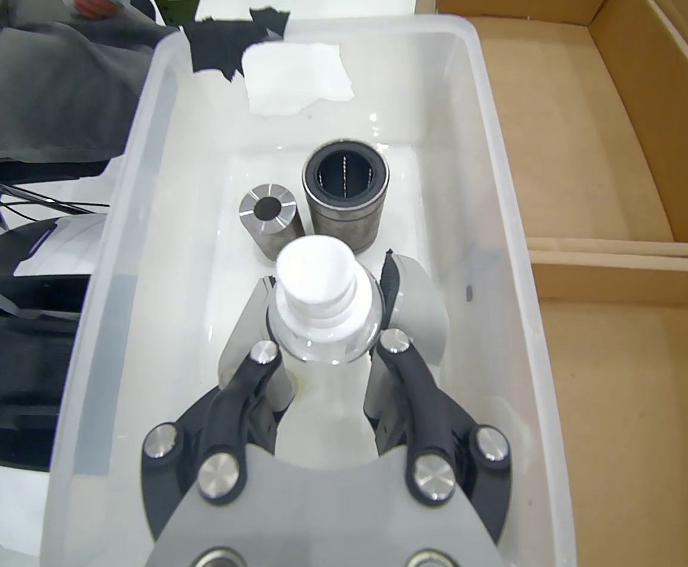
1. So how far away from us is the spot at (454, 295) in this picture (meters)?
0.185 m
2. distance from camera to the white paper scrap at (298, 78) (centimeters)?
19.3 cm
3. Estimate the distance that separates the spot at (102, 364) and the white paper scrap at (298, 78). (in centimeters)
20.7 cm
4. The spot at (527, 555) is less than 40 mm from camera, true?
No
